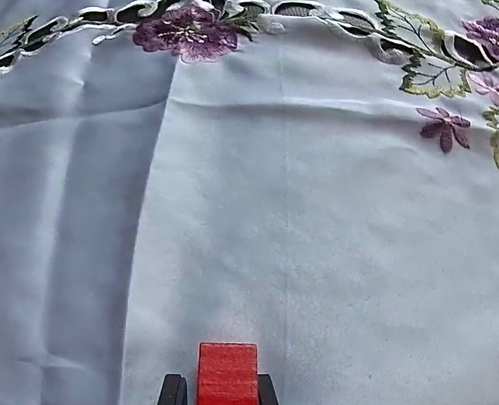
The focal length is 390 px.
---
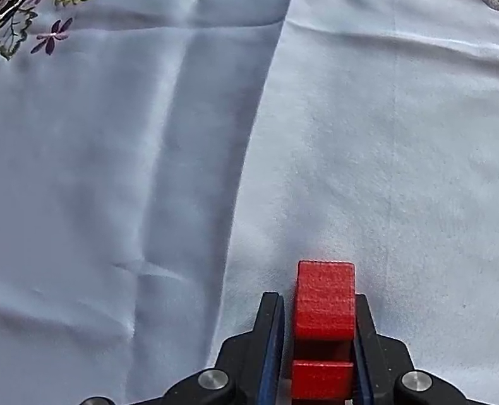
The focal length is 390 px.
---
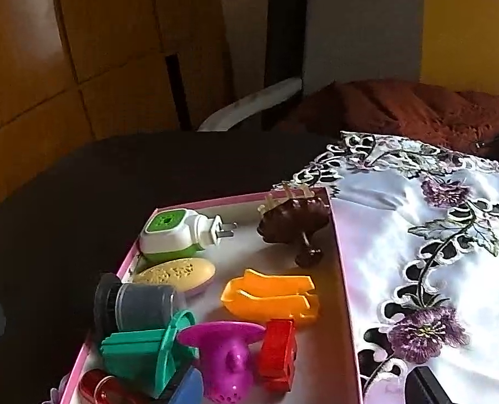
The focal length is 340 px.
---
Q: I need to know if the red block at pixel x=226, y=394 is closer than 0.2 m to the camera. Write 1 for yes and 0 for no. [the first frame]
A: 1
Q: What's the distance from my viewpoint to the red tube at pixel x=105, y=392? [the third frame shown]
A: roughly 0.180 m
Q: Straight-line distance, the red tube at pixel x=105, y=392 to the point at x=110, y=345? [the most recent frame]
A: roughly 0.033 m
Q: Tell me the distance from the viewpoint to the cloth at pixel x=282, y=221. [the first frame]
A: roughly 0.145 m
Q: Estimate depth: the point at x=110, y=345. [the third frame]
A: roughly 0.204 m
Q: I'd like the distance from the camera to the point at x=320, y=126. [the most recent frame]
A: roughly 0.829 m
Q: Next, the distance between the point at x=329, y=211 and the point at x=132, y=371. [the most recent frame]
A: roughly 0.197 m
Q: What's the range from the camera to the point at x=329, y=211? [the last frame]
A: roughly 0.282 m
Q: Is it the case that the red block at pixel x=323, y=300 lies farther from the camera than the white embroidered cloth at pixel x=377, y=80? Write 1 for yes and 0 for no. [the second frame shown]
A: 0
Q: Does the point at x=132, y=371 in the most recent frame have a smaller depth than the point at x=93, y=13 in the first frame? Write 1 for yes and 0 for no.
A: 1
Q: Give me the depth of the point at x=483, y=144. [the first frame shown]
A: roughly 0.168 m
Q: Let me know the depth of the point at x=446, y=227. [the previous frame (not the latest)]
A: roughly 0.124 m
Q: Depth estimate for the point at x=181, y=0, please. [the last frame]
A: roughly 1.193 m
